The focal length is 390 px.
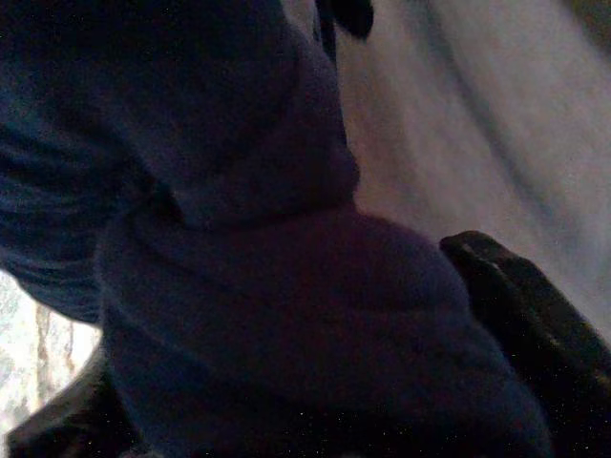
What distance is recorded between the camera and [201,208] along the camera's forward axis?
59 mm

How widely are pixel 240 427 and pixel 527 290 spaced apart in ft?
0.174

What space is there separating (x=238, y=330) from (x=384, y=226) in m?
0.028

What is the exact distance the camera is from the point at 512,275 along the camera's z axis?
0.071 m

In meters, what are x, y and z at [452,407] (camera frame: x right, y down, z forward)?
(0.020, 0.026, 0.054)

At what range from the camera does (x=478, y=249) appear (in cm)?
8.1

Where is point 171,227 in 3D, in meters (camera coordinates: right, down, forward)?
(-0.021, 0.001, 0.061)

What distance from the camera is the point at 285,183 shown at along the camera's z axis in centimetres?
5.9

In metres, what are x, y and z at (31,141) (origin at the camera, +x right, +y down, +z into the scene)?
(-0.044, -0.013, 0.063)

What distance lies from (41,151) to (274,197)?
0.040 meters

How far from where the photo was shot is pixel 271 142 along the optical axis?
5.8 centimetres

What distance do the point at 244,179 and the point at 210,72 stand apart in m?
0.016

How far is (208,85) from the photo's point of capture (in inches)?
2.14

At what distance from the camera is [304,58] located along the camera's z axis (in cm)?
6.0

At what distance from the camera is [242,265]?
5.7 cm

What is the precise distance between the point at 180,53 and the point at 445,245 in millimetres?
67

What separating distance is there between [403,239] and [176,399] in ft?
0.138

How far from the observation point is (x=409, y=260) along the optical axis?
0.061 m
